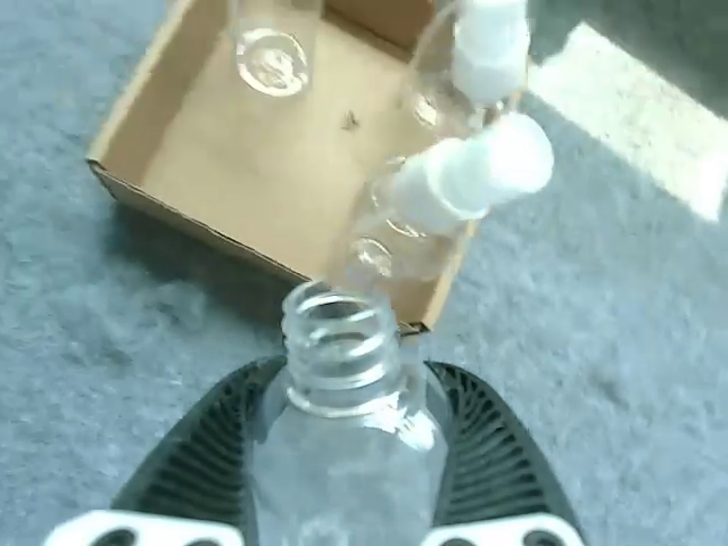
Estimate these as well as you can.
Q1. Which is further into the scene, point <6, 430> or point <445, 229>?
A1. point <6, 430>

Q2. is point <35, 428> nearer to camera compared to point <605, 497>
Yes or no?
A2. yes

Q3. how far is it point <196, 19> to point <35, 428>
Report lengths in inches.
A3. 7.4

